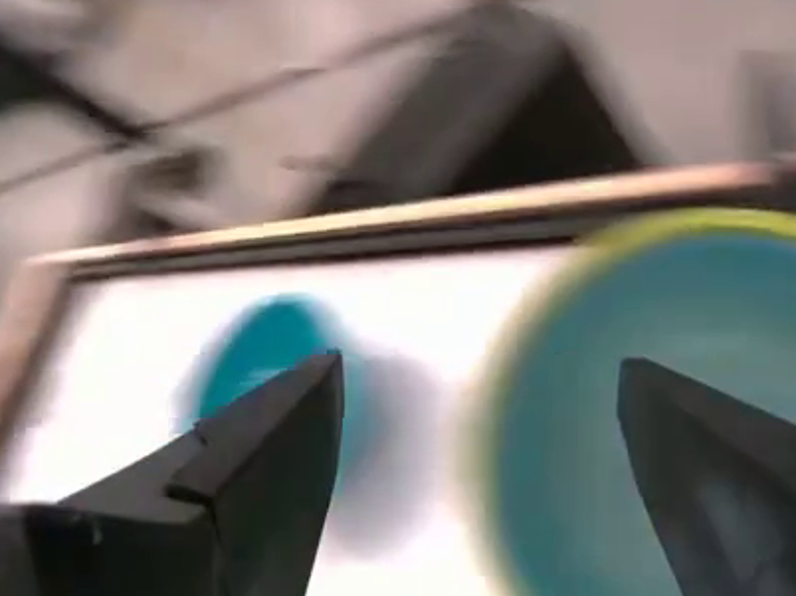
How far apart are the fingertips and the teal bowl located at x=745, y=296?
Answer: 219 mm
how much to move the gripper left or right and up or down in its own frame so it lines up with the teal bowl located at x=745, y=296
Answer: 130 mm right, 54 mm down
